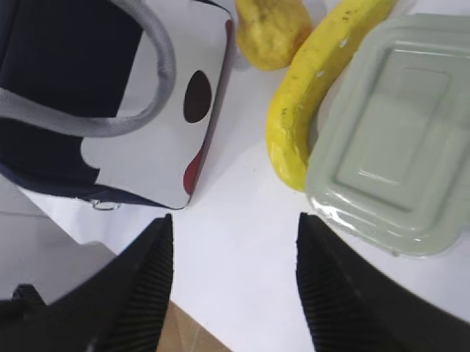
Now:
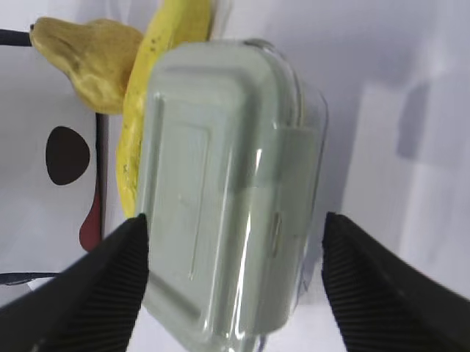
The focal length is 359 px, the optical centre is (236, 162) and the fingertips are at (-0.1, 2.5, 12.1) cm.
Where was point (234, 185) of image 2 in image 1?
out of view
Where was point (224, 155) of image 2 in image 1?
out of view
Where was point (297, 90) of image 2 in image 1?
out of view
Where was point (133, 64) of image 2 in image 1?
[314, 28]
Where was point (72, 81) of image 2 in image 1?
[249, 30]
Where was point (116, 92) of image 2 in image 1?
[286, 48]
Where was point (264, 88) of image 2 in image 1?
out of view
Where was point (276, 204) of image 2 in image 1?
out of view
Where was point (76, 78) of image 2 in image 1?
[258, 28]
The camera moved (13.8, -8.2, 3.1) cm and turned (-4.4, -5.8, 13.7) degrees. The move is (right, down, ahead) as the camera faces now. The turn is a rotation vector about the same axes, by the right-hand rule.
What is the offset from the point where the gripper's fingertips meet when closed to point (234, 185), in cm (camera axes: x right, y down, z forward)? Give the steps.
Same point in image 1: out of view, so can't triangulate
Depth ~ 14.7 cm
Right of the camera = (x - centre x) * depth / focal length = (234 - 236) * 14.7 / 359 = -0.1 cm
Down from the camera = (y - centre y) * depth / focal length = (185 - 162) * 14.7 / 359 = 0.9 cm
Offset = (right, down, depth) - fingertips = (-0.1, 0.9, 14.7) - (-0.1, 2.5, 12.1) = (0.0, -1.6, 2.6) cm
Between the fingers? no
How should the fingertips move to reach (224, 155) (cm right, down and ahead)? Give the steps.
Same point in image 1: out of view, so can't triangulate
Depth ~ 15.0 cm
Right of the camera = (x - centre x) * depth / focal length = (224 - 236) * 15.0 / 359 = -0.5 cm
Down from the camera = (y - centre y) * depth / focal length = (155 - 162) * 15.0 / 359 = -0.3 cm
Offset = (right, down, depth) - fingertips = (-0.5, -0.3, 15.0) - (-0.1, 2.5, 12.1) = (-0.4, -2.8, 2.9) cm
Between the fingers? no
